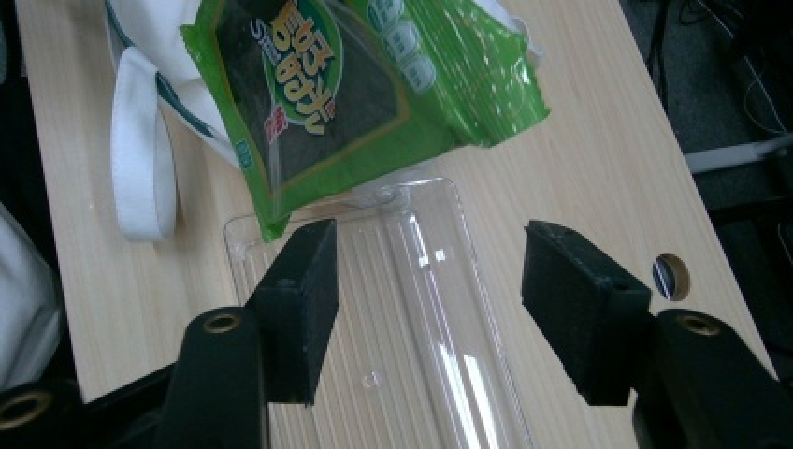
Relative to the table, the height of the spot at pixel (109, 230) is 0.0cm.
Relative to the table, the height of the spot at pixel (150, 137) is 6.7cm.
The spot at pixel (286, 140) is 17.4cm above the table.
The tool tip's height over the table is 22.4cm.
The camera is 32.9cm above the table.
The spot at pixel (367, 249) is 0.0cm above the table.
